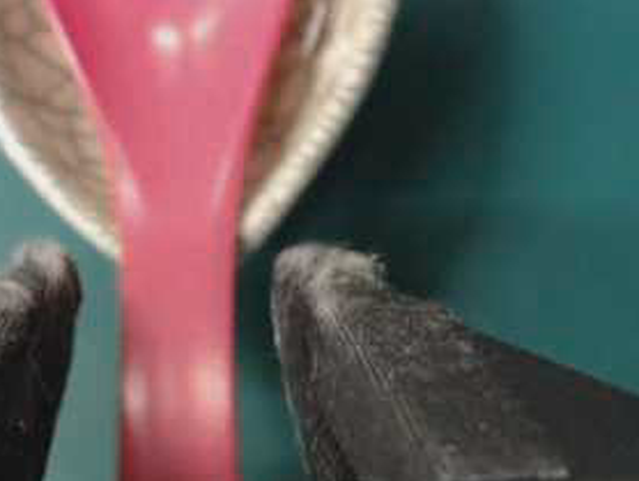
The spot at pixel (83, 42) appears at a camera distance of 19.1 cm.
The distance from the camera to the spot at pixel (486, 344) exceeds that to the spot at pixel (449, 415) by 2.4 cm.
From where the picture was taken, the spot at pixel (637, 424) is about 9.9 cm away.
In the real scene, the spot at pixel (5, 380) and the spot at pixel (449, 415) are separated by 4.0 cm, point to point.
